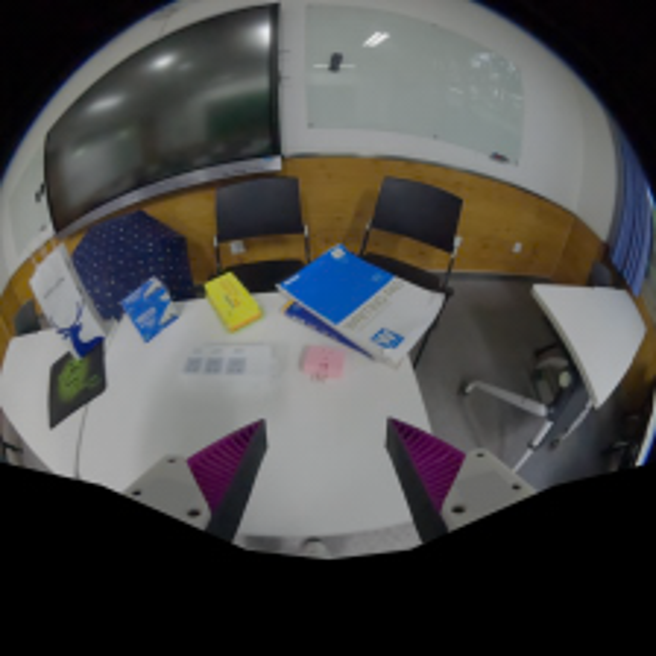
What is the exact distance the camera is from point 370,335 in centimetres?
47.4

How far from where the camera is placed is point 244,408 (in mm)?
400

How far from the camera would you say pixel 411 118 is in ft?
3.302

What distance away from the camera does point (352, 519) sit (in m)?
0.283

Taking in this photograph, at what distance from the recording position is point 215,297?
532mm

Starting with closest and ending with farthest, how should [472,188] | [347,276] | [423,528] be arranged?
[423,528] < [347,276] < [472,188]

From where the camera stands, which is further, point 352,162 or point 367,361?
point 352,162

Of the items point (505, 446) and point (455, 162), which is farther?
point (455, 162)

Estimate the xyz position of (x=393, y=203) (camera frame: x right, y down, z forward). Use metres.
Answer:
(0.328, -0.619, 1.152)

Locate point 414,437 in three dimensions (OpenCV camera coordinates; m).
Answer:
(0.048, 0.062, 0.129)

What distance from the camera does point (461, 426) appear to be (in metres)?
1.125

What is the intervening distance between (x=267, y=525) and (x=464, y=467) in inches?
12.63

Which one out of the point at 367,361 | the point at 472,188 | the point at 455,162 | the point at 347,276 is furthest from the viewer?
the point at 472,188

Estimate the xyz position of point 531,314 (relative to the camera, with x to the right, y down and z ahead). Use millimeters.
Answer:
(1770, -106, 1700)

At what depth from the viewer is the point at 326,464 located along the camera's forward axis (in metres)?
0.344

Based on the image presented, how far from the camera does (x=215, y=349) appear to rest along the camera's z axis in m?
0.444

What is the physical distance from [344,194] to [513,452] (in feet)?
5.780

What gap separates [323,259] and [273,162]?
850 mm

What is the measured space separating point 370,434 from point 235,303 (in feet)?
1.214

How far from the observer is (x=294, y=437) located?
0.371 meters

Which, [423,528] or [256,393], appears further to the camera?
[256,393]

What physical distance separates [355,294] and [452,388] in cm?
104.4

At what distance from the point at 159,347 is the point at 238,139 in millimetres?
1090
